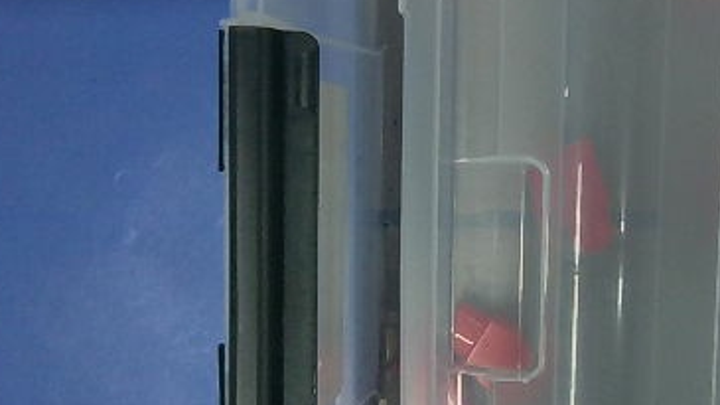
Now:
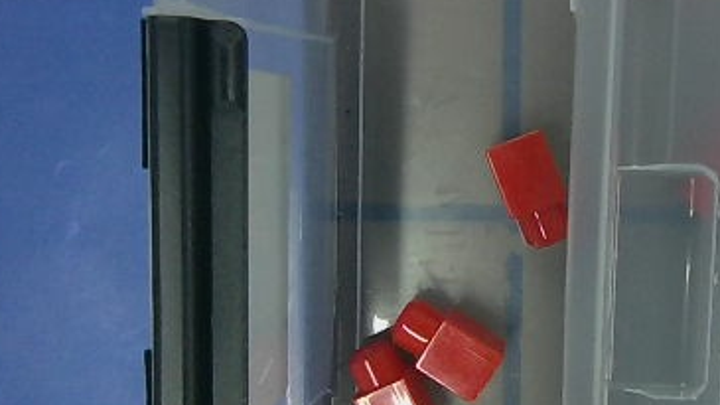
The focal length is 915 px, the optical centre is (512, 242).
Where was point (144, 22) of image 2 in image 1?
[223, 33]
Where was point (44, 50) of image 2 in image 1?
[104, 64]
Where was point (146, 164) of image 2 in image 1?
[223, 167]
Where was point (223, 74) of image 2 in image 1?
[297, 81]
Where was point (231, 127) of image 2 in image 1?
[304, 132]
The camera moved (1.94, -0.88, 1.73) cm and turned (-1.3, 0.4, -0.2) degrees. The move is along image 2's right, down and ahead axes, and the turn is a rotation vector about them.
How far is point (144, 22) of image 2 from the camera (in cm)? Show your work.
Match in image 1: (223, 33)
Lens distortion: small
Without the rotation = (223, 33) rotated by (1.3, -0.4, 0.2) degrees = (215, 10)
Disparity in x = 215 - 144 = 71 px
Pixels from centre = 215 - 512 = -297 px
Depth = (focal length * move right - pixels from centre * move ahead) / disparity = (915 * 1.94 - (-297) * 1.73) / 71 = (1775.1 - (-513.81)) / 71 = 2288.91 / 71 = 32.2 cm
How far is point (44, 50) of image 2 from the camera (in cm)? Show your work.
Match in image 1: (104, 64)
Lens distortion: small
Without the rotation = (104, 64) rotated by (1.3, -0.4, 0.2) degrees = (95, 40)
Disparity in x = 95 - 44 = 51 px
Pixels from centre = 95 - 512 = -417 px
Depth = (focal length * move right - pixels from centre * move ahead) / disparity = (915 * 1.94 - (-417) * 1.73) / 51 = (1775.1 - (-721.41)) / 51 = 2496.51 / 51 = 49.0 cm
